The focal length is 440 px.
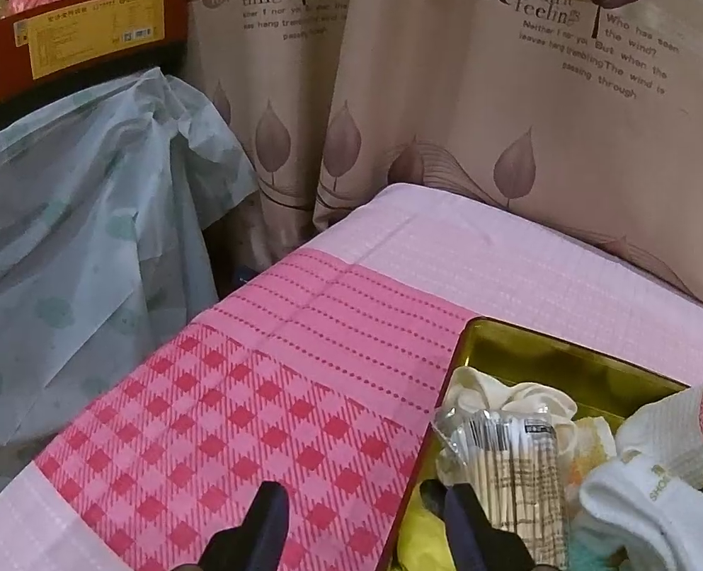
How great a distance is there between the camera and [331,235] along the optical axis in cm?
43.9

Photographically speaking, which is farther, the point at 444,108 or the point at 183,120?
the point at 183,120

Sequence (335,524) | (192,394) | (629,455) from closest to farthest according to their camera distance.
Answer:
(629,455) < (335,524) < (192,394)

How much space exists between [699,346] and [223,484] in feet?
1.425

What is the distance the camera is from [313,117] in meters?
0.522

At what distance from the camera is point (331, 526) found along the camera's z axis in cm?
19.5

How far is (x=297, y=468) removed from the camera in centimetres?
22.2

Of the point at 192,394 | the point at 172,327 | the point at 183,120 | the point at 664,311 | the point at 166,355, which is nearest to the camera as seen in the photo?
the point at 192,394

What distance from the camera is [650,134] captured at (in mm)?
355

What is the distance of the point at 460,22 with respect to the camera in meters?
0.433

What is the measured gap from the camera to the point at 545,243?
0.450 meters

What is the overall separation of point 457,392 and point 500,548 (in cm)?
13.7

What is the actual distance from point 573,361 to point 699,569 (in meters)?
0.157

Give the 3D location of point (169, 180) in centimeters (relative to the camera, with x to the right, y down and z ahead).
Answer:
(-28.9, -17.9, 64.7)

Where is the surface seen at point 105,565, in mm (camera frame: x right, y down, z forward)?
(-131, 136, 163)

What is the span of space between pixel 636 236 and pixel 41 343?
2.685 feet

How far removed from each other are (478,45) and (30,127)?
23.03 inches

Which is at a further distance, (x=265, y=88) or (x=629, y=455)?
(x=265, y=88)

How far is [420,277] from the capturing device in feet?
1.249

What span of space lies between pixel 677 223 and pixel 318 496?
0.449 meters

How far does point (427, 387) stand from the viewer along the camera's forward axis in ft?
0.903

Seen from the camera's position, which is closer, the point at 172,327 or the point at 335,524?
the point at 335,524

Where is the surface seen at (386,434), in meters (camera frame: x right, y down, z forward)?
(0.021, 0.087, 0.244)
